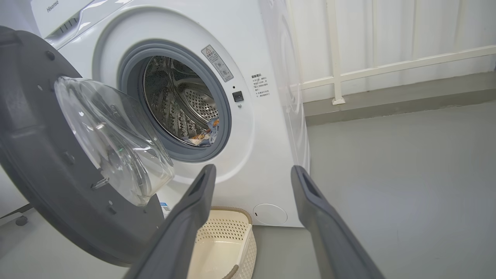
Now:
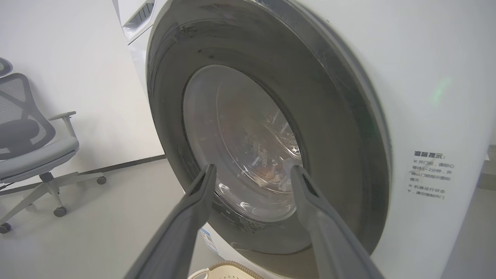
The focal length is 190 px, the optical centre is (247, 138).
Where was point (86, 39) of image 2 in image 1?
out of view
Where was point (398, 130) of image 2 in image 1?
[242, 68]
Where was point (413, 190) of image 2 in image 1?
[258, 95]
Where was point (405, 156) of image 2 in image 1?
[249, 79]
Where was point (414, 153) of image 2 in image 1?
[251, 77]
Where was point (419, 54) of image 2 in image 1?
[238, 32]
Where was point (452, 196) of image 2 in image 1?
[271, 92]
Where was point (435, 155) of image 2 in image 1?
[258, 75]
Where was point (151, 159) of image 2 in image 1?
hidden
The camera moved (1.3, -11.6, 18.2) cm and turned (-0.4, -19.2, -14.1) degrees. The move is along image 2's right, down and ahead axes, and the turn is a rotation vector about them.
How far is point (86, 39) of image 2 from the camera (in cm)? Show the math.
Same point in image 1: out of view, so can't triangulate
Depth ≈ 126.4 cm
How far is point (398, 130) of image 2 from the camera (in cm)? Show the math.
Same point in image 1: (242, 68)
Lens distortion: small
Corrected for the turn = (242, 68) rotated by (0.4, 19.2, 14.1) degrees = (326, 71)
Disparity in x = 326 − 398 = -72 px
Pixels from centre = 326 − 247 = 79 px
Depth = (focal length × move right − pixels from centre × move ahead) ÷ disparity = (190 × 1.3 − 79 × 18.2) ÷ (-72) = (247 − 1437.8) ÷ (-72) = -1190.8 ÷ (-72) = 16.5 cm
